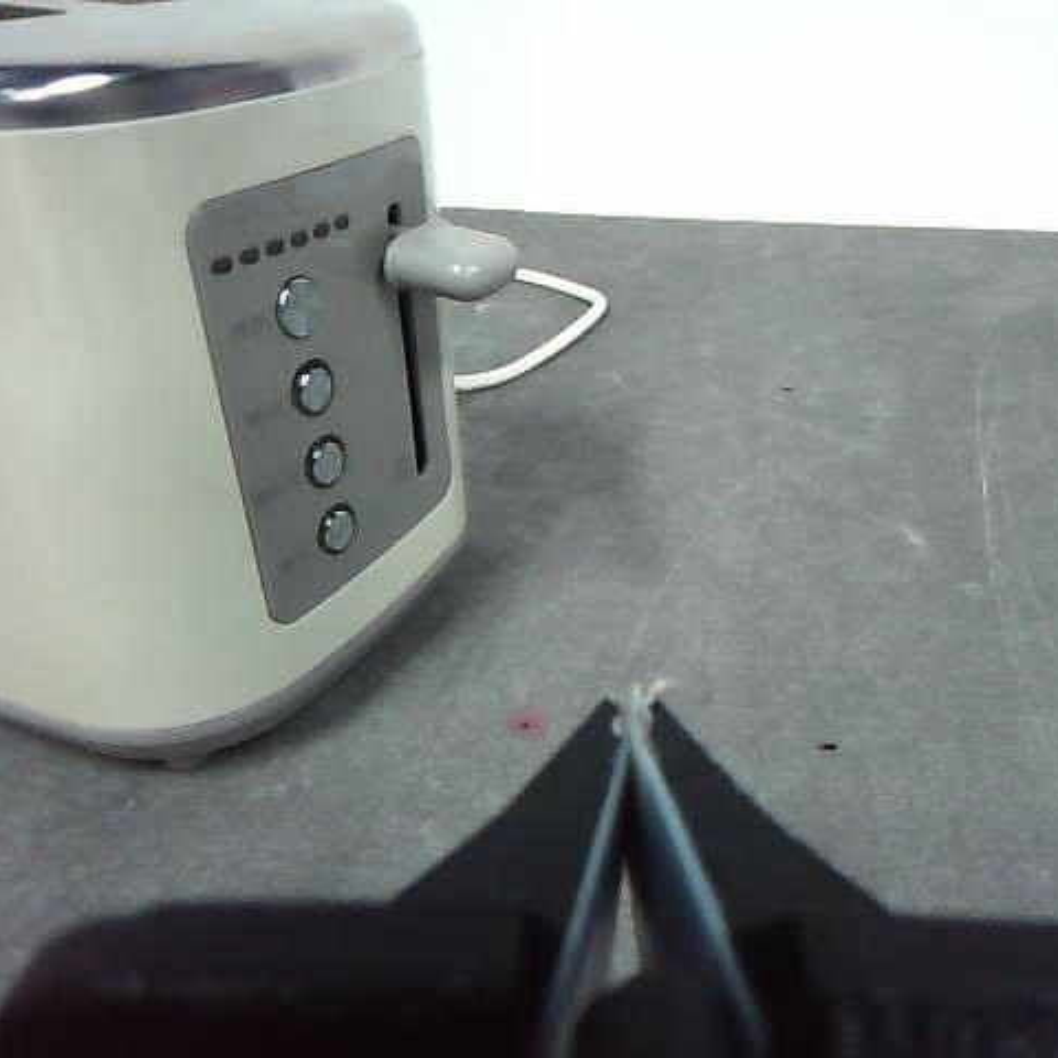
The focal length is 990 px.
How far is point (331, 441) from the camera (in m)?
0.260
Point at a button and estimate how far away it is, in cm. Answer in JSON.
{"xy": [300, 298], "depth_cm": 23.7}
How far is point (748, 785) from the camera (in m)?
0.282
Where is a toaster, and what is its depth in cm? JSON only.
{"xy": [197, 486], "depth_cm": 22.9}
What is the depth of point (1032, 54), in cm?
66.4
